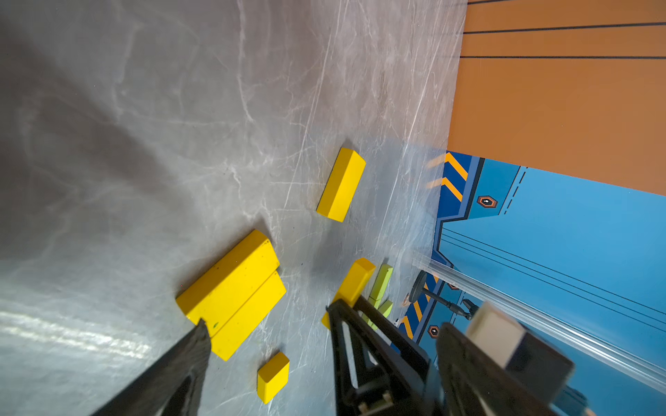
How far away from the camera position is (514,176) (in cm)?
50.7

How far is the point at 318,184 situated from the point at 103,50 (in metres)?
0.144

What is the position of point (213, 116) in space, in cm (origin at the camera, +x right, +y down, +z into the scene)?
(-5.6, -4.1, 11.7)

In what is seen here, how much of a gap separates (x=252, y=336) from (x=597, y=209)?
660 millimetres

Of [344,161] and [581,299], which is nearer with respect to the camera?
[344,161]

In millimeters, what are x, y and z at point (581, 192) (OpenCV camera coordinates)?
(499, -22, 453)

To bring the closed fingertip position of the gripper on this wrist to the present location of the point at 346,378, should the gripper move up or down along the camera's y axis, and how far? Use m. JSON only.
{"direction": "down", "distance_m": 0.076}

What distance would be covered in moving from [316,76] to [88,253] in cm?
15.2

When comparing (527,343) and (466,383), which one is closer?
(466,383)

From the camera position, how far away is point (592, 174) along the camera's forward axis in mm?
406

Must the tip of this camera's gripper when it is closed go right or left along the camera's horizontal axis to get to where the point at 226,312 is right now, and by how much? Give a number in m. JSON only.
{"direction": "left", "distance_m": 0.062}

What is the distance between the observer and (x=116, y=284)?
0.107 meters

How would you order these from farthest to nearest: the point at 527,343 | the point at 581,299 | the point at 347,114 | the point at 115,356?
the point at 581,299, the point at 347,114, the point at 527,343, the point at 115,356

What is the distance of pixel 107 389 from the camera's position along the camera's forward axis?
0.118 metres

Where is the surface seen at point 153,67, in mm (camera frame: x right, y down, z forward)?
(-69, -52, 93)

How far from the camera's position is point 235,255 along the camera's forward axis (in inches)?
5.81

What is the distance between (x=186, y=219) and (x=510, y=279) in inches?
37.59

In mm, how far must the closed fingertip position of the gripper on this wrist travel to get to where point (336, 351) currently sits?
112

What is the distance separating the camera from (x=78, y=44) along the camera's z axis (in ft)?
0.253

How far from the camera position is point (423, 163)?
42.7 centimetres

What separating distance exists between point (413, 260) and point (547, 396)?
0.532 meters

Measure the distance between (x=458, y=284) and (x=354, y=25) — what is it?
3.216ft

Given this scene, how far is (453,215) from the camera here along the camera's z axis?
2.331 ft

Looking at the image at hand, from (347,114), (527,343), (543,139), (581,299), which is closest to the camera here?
(527,343)

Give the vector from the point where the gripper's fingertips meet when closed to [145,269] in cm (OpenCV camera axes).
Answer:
(-8.9, -2.1, 2.0)

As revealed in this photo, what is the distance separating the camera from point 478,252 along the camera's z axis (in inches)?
30.06

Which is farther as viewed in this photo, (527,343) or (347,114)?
(347,114)
